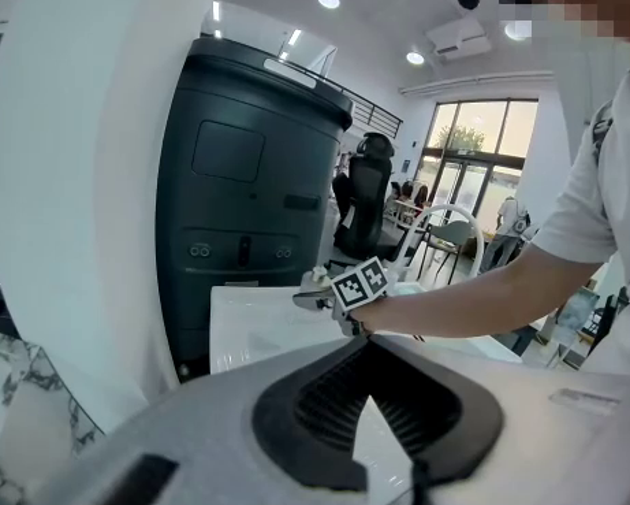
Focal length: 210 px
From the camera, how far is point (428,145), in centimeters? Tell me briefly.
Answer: Measured from the camera, point (428,145) is 528.9 cm away.
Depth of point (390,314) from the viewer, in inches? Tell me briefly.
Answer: Seen from the camera, point (390,314) lies at a depth of 13.1 in.
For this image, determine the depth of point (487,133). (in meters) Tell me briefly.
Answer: In camera coordinates, point (487,133) has a depth of 3.584 m.
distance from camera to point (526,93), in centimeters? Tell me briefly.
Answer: Measured from the camera, point (526,93) is 234.5 cm away.
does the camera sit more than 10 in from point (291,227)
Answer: Yes.
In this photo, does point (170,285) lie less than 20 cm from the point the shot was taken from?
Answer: No.
